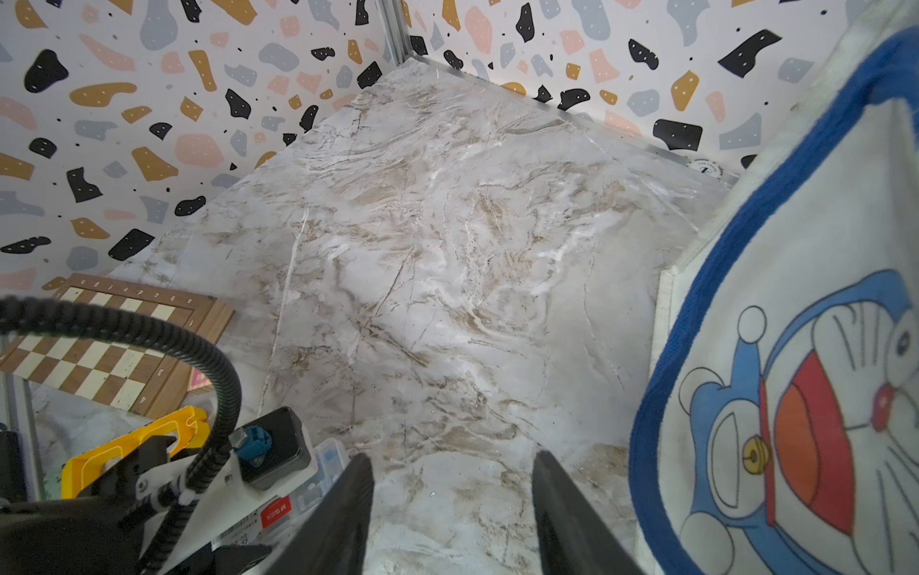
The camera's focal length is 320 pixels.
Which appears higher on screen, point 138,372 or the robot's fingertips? In the image, point 138,372 appears higher than the robot's fingertips.
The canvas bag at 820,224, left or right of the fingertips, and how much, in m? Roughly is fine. Close to 0.15 m to the right.
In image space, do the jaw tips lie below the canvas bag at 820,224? Yes.
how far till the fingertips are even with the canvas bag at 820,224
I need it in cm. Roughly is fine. Approximately 7 cm.
